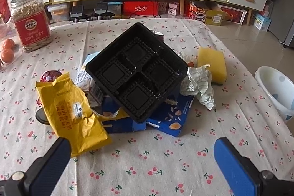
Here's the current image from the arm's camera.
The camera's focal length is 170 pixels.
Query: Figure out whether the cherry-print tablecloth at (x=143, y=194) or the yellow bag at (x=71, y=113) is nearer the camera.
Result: The nearer one is the cherry-print tablecloth.
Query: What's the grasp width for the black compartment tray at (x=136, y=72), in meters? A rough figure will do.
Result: Somewhere near 0.12 m.
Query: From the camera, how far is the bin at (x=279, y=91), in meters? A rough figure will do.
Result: The bin at (x=279, y=91) sits about 0.44 m away.
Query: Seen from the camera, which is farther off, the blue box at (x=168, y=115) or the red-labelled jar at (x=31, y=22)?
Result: Probably the red-labelled jar.
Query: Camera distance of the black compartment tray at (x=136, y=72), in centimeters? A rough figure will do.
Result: About 25 cm from the camera.
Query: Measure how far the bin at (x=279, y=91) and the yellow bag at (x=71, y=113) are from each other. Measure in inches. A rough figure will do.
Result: Looks like 24 in.
